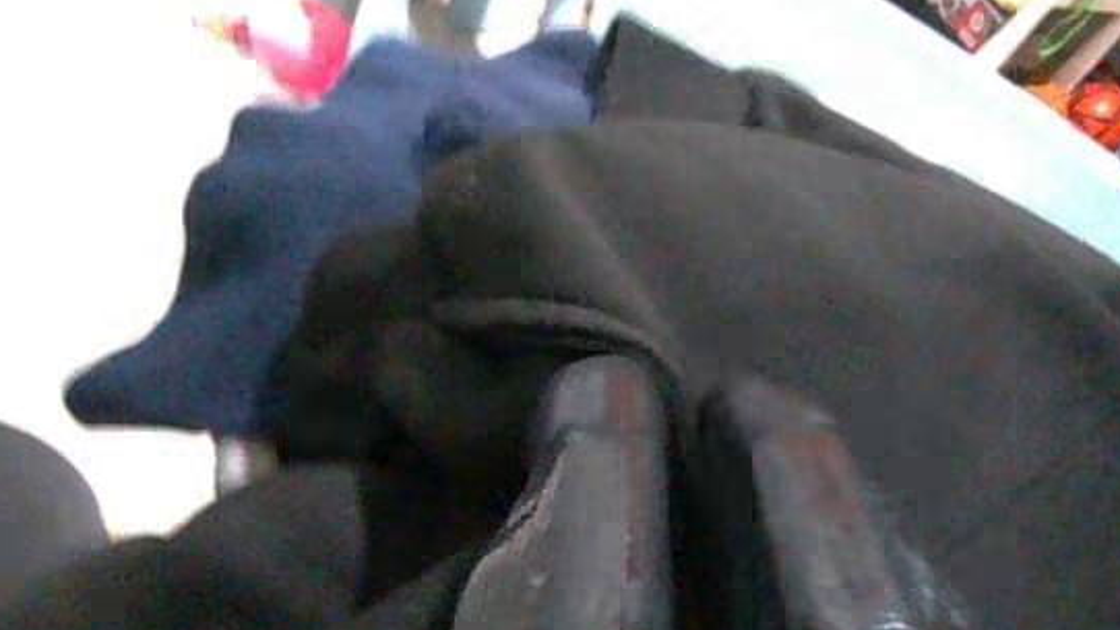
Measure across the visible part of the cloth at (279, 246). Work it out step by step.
Actual size ≈ 15.2 cm
Edges: (100, 422), (470, 61)
Apparent size = sqrt((470 - 100)^2 + (422 - 61)^2) = 517 px
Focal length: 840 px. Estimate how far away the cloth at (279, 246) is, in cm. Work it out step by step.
Depth = focal length * actual size / apparent size = 840 * 15.2 / 517 = 24.7 cm
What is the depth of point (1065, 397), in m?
0.133
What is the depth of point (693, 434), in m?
0.091
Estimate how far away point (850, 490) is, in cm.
6.8
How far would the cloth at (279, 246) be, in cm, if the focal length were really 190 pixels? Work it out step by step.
Depth = focal length * actual size / apparent size = 190 * 15.2 / 517 = 5.6 cm
